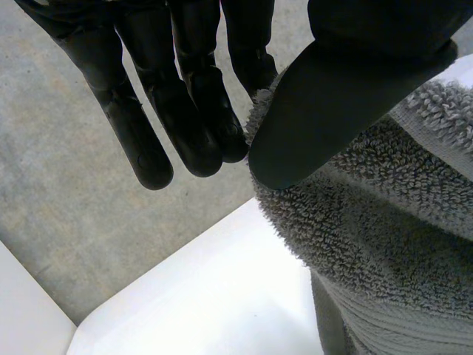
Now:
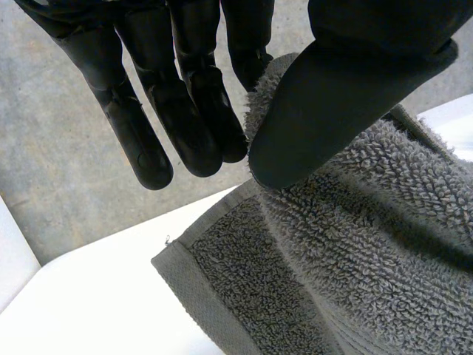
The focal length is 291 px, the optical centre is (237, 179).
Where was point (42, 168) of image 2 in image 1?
[57, 230]
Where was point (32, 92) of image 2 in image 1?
[34, 160]
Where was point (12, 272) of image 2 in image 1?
[52, 339]
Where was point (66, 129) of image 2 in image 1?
[72, 188]
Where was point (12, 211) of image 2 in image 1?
[37, 280]
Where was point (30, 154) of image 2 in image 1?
[43, 219]
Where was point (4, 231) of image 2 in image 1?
[35, 300]
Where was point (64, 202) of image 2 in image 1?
[85, 258]
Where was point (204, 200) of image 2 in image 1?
[218, 223]
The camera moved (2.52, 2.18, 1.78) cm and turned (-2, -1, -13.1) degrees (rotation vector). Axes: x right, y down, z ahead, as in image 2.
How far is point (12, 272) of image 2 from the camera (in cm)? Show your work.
In image 1: (52, 339)
Lens distortion: small
Corrected for the turn = (52, 339) rotated by (2, 1, 13.1) degrees = (33, 280)
Shift in x = 33 - 12 = 21 px
Pixels from centre = 33 - 237 = -204 px
Depth = (focal length × move right - pixels from centre × move ahead) / shift = (291 × 2.52 - (-204) × 1.78) / 21 = (733.32 - (-363.12)) / 21 = 1096.44 / 21 = 52.2 cm
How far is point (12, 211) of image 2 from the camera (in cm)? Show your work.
In image 1: (37, 280)
Lens distortion: small
Corrected for the turn = (37, 280) rotated by (2, 1, 13.1) degrees = (30, 222)
Shift in x = 30 - 12 = 18 px
Pixels from centre = 30 - 237 = -207 px
Depth = (focal length × move right - pixels from centre × move ahead) / shift = (291 × 2.52 - (-207) × 1.78) / 18 = (733.32 - (-368.46)) / 18 = 1101.78 / 18 = 61.2 cm
